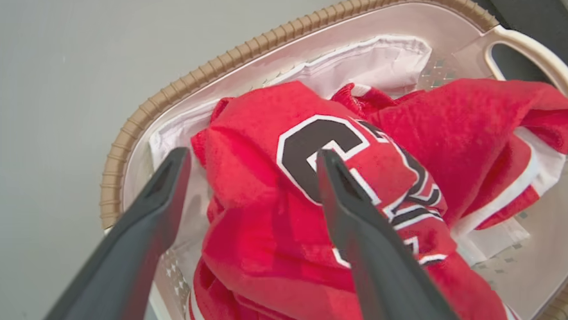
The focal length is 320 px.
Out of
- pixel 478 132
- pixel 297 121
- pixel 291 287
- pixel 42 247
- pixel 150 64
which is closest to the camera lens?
pixel 291 287

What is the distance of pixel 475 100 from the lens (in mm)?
189

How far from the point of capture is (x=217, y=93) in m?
0.208

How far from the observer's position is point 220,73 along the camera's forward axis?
7.84 inches

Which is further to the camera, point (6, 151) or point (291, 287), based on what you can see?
point (6, 151)

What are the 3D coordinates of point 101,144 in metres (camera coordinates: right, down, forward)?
(-0.173, -0.014, 0.282)

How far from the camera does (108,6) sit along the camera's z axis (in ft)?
1.002

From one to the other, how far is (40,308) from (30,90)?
0.200 meters

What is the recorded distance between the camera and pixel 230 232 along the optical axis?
137 mm

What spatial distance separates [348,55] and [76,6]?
0.281 metres

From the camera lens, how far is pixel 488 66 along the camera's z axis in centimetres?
23.5

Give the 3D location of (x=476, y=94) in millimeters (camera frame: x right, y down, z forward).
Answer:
(109, -37, 191)

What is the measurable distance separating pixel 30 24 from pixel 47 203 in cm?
18.4

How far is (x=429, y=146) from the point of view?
19.8cm

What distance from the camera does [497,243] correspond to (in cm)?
25.0

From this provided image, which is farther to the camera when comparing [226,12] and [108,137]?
[226,12]

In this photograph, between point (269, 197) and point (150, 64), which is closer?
point (269, 197)

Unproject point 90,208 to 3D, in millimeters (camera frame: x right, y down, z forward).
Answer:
(-176, 45, 271)

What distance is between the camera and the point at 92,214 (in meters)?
0.271

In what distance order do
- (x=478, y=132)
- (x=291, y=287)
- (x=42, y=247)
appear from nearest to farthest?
(x=291, y=287)
(x=478, y=132)
(x=42, y=247)

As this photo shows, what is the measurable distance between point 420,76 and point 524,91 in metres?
0.104

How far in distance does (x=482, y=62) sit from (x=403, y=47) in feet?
0.183

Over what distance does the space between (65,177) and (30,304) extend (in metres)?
0.111
